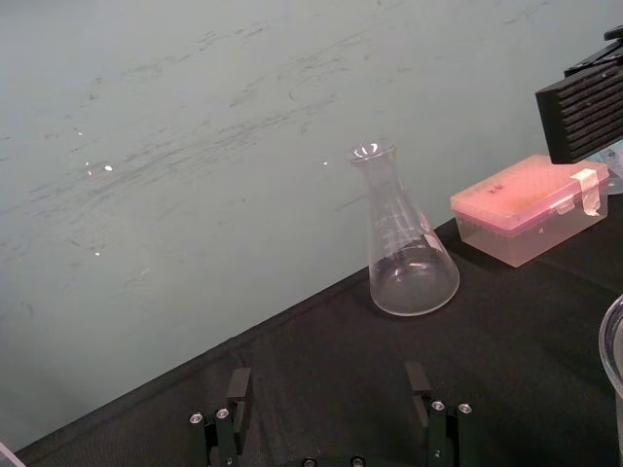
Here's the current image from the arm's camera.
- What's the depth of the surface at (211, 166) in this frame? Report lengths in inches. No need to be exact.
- around 23 in
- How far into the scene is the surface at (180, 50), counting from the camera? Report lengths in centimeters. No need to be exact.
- around 53 cm
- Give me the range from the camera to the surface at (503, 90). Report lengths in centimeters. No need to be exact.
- around 69 cm
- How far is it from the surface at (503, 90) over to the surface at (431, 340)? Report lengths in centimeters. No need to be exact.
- around 58 cm
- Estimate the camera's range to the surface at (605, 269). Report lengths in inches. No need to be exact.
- around 11 in
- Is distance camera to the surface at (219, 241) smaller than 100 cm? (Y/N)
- Y
